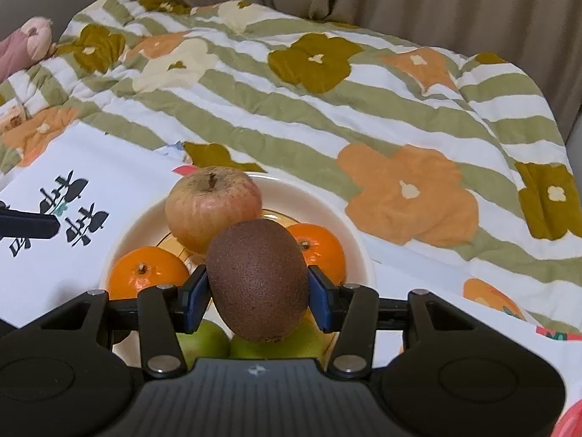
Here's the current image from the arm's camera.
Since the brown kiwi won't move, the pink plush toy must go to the right in the image to meet it.
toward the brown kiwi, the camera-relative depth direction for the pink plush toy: closer
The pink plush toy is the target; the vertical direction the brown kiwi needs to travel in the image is up.
